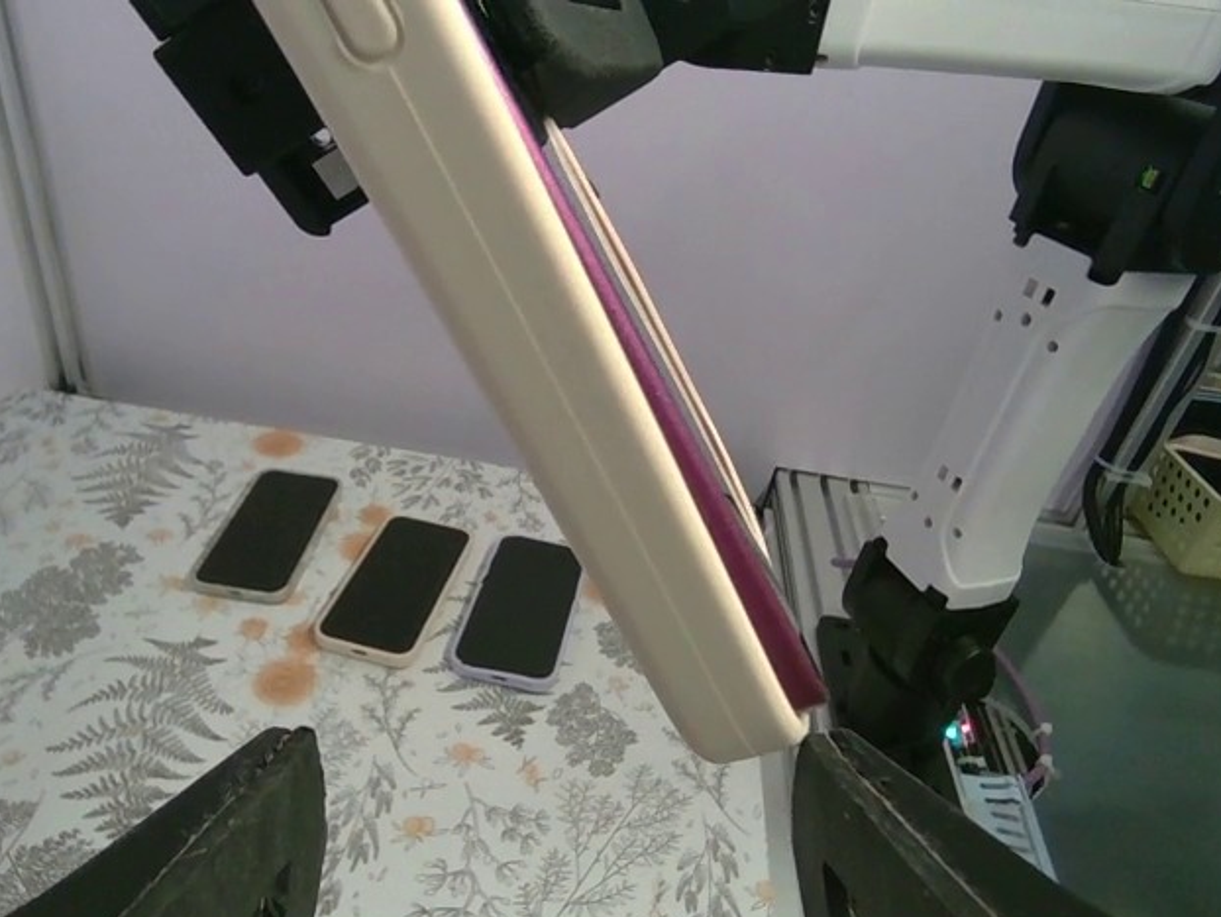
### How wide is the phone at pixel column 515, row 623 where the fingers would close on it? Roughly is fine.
Approx. 7 cm.

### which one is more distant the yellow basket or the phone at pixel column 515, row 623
The yellow basket.

